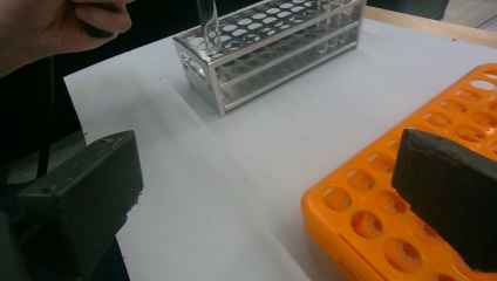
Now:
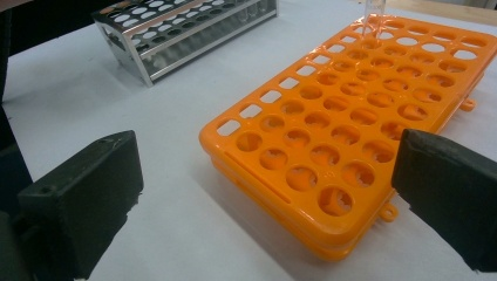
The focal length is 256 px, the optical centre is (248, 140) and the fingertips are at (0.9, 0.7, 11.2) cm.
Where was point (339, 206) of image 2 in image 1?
out of view
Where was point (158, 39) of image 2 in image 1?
[237, 68]
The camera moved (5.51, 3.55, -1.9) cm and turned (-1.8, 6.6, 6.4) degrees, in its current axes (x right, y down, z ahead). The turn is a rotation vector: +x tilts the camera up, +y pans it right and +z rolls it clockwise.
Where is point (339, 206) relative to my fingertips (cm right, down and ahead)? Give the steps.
Match in image 1: out of view, so can't triangulate
Depth by eye ~ 14.1 cm
Right of the camera = (x - centre x) * depth / focal length = (339 - 248) * 14.1 / 256 = 5.0 cm
Down from the camera = (y - centre y) * depth / focal length = (206 - 140) * 14.1 / 256 = 3.6 cm
From the fingertips = (right, down, depth) - fingertips = (5.0, 3.6, 14.1) - (0.9, 0.7, 11.2) = (4.1, 2.9, 2.9) cm
Between the fingers? no
